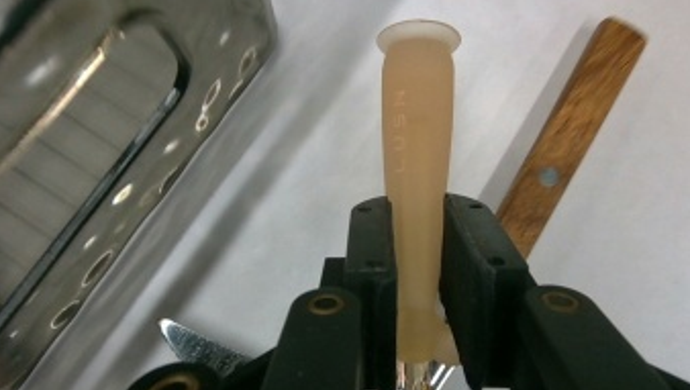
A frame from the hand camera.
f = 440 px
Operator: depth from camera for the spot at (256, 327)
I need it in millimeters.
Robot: Around 129 millimetres.
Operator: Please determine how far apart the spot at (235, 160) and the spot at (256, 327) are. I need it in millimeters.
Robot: Around 50 millimetres.
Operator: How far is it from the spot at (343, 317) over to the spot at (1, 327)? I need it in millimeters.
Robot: Around 79 millimetres.
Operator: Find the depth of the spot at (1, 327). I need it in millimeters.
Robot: Around 98 millimetres.
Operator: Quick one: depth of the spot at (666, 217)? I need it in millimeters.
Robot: Around 136 millimetres.
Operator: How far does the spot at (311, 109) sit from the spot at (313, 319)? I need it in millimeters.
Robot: Around 88 millimetres.
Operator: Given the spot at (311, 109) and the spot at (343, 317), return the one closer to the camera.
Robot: The spot at (343, 317).
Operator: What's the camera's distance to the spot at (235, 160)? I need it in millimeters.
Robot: Around 138 millimetres.
